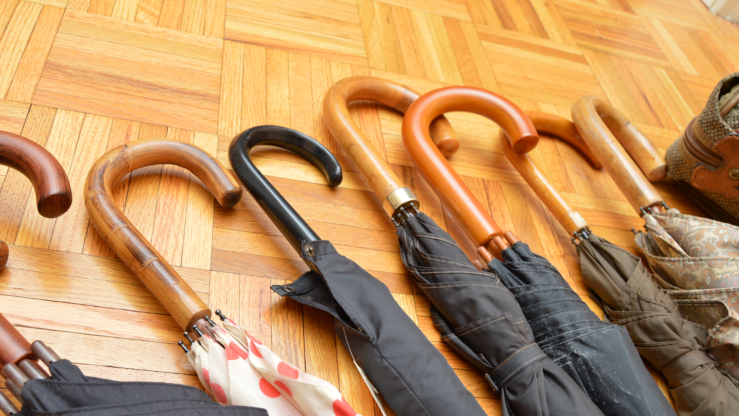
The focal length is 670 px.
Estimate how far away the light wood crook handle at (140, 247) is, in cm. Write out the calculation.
Edges: (86, 177), (210, 316)
Physical size ≈ 14.1 cm
Size in pixels = √((210 − 86)² + (316 − 177)²) = 186 px
Depth = focal length × physical size / size in pixels = 670 × 14.1 / 186 = 50.8 cm
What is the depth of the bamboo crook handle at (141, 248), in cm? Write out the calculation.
Edges: (87, 174), (211, 314)
Physical size ≈ 14.1 cm
Size in pixels = √((211 − 87)² + (314 − 174)²) = 187 px
Depth = focal length × physical size / size in pixels = 670 × 14.1 / 187 = 50.5 cm
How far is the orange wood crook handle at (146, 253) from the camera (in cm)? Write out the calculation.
Edges: (88, 172), (211, 314)
Physical size ≈ 14.2 cm
Size in pixels = √((211 − 88)² + (314 − 172)²) = 188 px
Depth = focal length × physical size / size in pixels = 670 × 14.2 / 188 = 50.6 cm
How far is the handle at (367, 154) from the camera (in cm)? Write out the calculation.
Edges: (332, 85), (418, 206)
Physical size ≈ 14.2 cm
Size in pixels = √((418 − 332)² + (206 − 85)²) = 148 px
Depth = focal length × physical size / size in pixels = 670 × 14.2 / 148 = 64.3 cm
